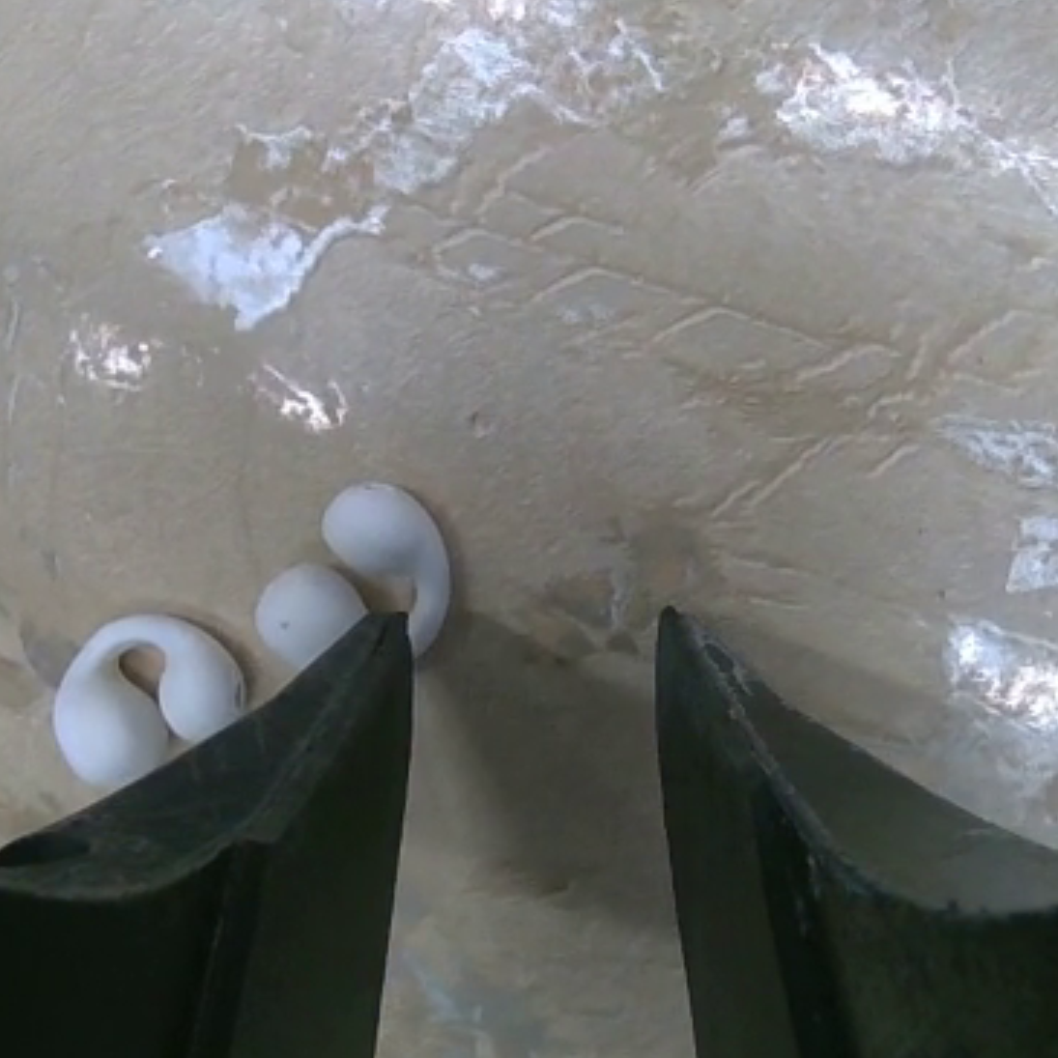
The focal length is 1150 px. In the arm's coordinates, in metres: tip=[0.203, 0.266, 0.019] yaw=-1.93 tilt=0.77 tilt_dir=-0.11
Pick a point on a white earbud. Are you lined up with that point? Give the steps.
White earbud: pixel (381, 529)
Spot straight below the gripper: (544, 624)
Error right in the picture ≈ -0.023 m
Error up in the picture ≈ 0.012 m
Picture right, in the arm's axes = (cos(yaw), sin(yaw)) = (cos(-1.93), sin(-1.93)) = (-0.352, -0.936)
Picture up, in the arm's axes = (-sin(yaw), cos(yaw)) = (0.936, -0.352)
Move = error right * picture right + error up * picture up = -0.023 * (-0.352, -0.936) + 0.012 * (0.936, -0.352) = (0.019, 0.017) m
Target = tip + move = (0.203, 0.266) + (0.019, 0.017) = (0.222, 0.283) m
Distance to move = sqrt(0.019^2 + 0.017^2) = 0.025 m
Lined up (within 0.02 m)? 0.025 >= 0.02, so no
